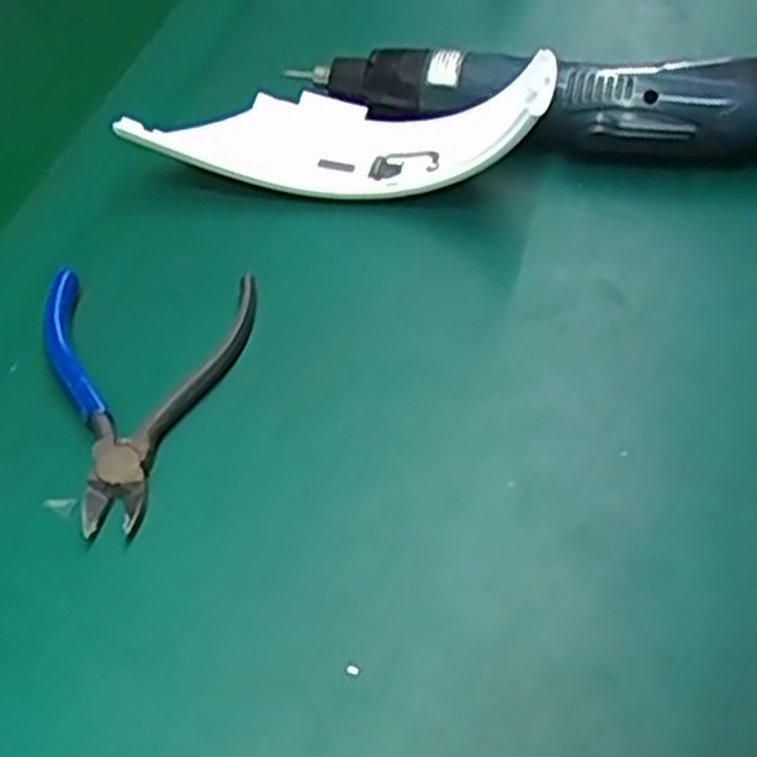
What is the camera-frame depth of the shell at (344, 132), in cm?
39.1
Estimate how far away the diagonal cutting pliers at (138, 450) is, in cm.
33.4
